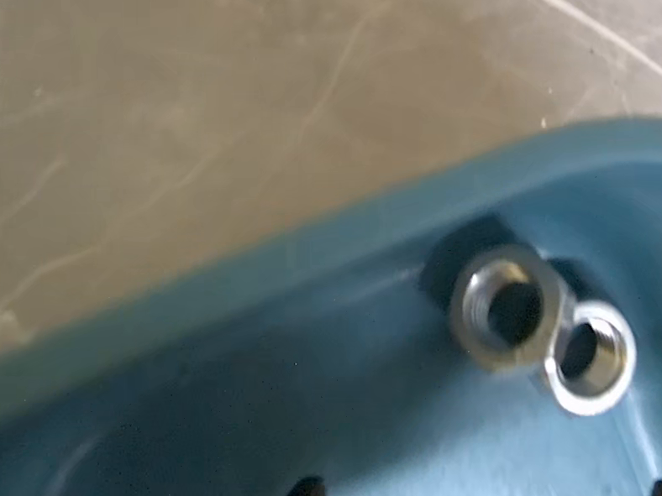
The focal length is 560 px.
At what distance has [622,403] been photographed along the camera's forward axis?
129 mm

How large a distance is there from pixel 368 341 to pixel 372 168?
0.118 ft

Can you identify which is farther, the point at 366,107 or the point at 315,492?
the point at 366,107

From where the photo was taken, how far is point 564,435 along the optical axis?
0.129 metres

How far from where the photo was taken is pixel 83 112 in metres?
0.125

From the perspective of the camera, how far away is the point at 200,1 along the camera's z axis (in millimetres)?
125

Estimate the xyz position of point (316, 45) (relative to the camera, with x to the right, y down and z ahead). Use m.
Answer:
(-0.002, -0.042, 0.126)

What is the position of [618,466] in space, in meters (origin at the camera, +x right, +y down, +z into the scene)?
(0.071, 0.051, 0.130)

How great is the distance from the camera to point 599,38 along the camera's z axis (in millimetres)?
128

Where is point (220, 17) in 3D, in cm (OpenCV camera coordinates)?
(-2.2, -4.6, 12.5)

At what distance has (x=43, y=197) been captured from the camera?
0.413 ft

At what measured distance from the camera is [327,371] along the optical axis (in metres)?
0.126

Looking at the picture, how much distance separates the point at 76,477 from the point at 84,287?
0.108 feet

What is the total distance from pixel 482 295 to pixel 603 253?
30 millimetres

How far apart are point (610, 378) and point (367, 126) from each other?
0.077 meters

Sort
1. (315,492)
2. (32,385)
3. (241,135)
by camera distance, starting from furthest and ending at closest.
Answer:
(241,135), (315,492), (32,385)

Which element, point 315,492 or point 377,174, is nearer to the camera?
point 315,492

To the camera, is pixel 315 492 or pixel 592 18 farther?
pixel 592 18

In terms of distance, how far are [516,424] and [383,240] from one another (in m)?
0.086

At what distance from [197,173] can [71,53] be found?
0.103ft

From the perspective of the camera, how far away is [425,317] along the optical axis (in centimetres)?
12.6

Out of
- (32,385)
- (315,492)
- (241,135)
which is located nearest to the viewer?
(32,385)

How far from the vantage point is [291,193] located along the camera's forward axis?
0.418ft
